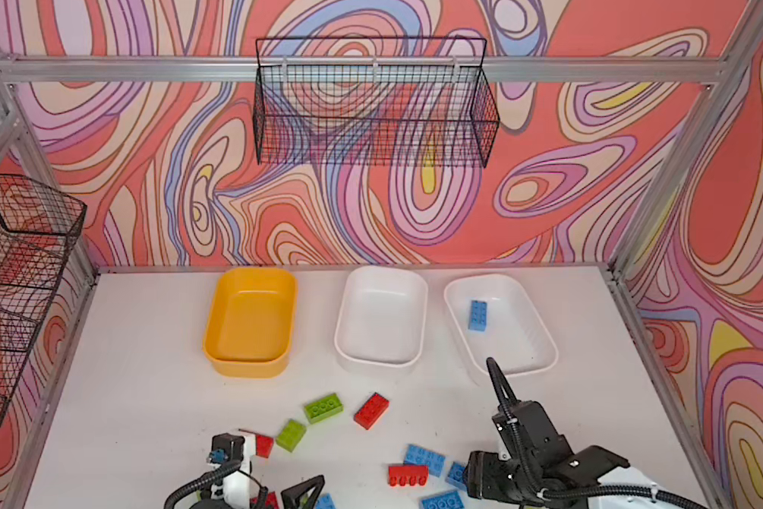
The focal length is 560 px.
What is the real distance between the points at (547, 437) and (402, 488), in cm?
30.4
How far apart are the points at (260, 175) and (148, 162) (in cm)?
21.7
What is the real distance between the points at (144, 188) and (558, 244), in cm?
91.4
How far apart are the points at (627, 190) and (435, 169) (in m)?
0.403
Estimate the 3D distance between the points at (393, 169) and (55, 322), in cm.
76.1
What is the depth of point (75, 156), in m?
1.061
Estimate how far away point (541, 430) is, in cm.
68.8
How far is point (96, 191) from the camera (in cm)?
113.1
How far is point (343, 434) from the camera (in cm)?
98.2
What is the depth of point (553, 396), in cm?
102.1
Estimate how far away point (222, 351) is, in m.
1.096
